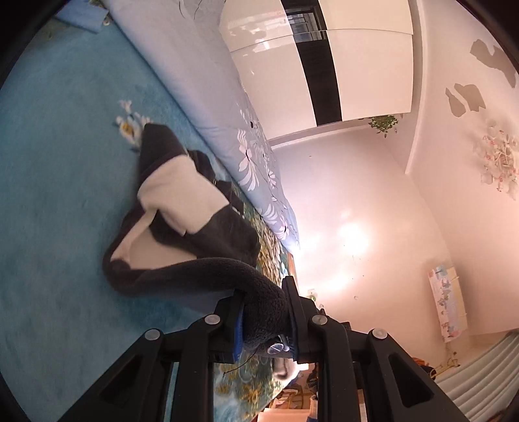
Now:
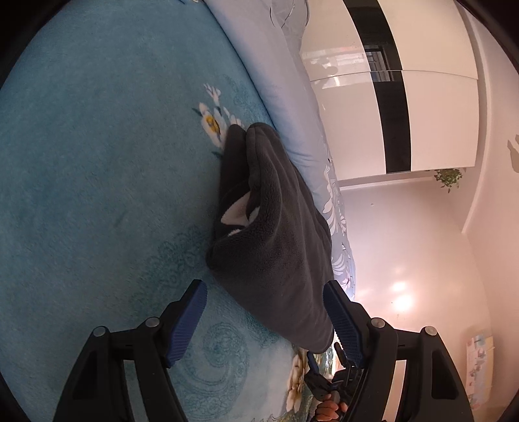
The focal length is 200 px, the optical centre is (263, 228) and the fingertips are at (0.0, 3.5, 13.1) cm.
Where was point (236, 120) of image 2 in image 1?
[146, 119]
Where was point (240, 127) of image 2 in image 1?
[149, 123]
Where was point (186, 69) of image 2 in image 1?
[103, 95]
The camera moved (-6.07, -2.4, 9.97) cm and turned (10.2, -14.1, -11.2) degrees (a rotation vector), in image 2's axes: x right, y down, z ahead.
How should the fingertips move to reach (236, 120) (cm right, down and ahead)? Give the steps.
Match in image 1: (146, 119)
Lens distortion: too large to triangulate
Depth by eye ≈ 24.2 cm
Right of the camera ≈ -3.6 cm
Down from the camera ≈ -14.6 cm
From the fingertips = (right, down, depth) − fingertips = (-3.6, -14.6, 24.2) − (0.0, 3.5, 13.1) = (-3.6, -18.1, 11.1) cm
Between the fingers? no
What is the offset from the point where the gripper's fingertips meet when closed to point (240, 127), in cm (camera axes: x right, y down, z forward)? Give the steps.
Match in image 1: (149, 123)
Lens distortion: too large to triangulate
Depth by eye ≈ 22.6 cm
Right of the camera ≈ -2.8 cm
Down from the camera ≈ -12.7 cm
From the fingertips = (right, down, depth) − fingertips = (-2.8, -12.7, 22.6) − (0.0, 3.5, 13.1) = (-2.8, -16.2, 9.5) cm
Between the fingers? no
